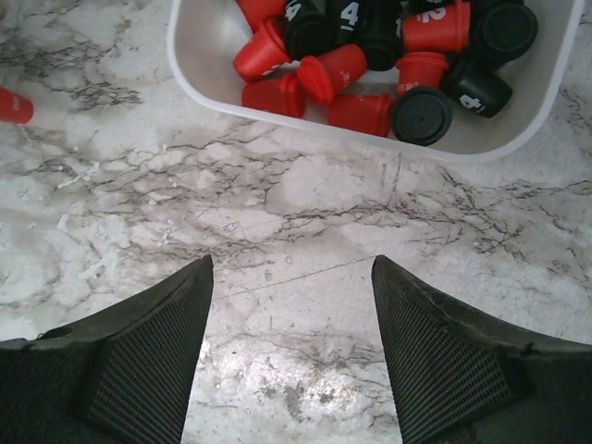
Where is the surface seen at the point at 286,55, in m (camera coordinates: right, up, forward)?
(-0.008, 0.121, 0.260)

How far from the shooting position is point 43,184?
33.0 cm

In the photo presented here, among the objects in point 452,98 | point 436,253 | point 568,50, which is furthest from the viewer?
point 436,253

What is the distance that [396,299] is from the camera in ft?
0.37

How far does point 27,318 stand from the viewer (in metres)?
0.34

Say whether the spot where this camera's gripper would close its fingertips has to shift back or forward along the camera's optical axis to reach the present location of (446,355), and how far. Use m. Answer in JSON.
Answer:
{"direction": "back", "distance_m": 0.073}

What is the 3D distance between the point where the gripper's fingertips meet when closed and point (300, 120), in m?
0.11

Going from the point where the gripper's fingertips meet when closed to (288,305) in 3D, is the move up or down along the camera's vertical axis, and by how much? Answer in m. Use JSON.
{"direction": "down", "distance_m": 0.049}

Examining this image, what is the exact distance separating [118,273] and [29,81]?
0.639 feet

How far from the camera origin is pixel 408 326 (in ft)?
0.33

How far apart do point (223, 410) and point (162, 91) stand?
28.0cm

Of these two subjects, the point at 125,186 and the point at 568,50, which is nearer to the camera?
the point at 568,50

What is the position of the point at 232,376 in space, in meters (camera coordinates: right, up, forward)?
(-0.056, -0.130, 0.309)

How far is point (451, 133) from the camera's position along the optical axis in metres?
0.27

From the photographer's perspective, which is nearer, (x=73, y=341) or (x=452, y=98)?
(x=73, y=341)

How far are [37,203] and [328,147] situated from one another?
0.27 meters

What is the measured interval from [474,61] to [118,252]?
12.49 inches

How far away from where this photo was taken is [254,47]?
0.857 ft

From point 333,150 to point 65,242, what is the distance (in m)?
0.26

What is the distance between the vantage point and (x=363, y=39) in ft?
0.83

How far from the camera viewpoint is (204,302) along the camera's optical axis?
0.451 feet

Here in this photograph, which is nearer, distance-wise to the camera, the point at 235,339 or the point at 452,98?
the point at 452,98

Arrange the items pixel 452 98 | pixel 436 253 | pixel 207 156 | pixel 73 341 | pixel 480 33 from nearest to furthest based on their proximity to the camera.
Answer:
pixel 73 341, pixel 480 33, pixel 452 98, pixel 436 253, pixel 207 156

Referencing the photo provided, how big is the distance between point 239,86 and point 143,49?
9.5 cm

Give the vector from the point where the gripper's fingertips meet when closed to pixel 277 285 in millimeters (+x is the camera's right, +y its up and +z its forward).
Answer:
(-11, -33, 152)

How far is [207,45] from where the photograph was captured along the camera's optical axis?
280 mm

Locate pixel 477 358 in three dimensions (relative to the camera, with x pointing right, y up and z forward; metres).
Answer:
(0.031, -0.023, 0.062)
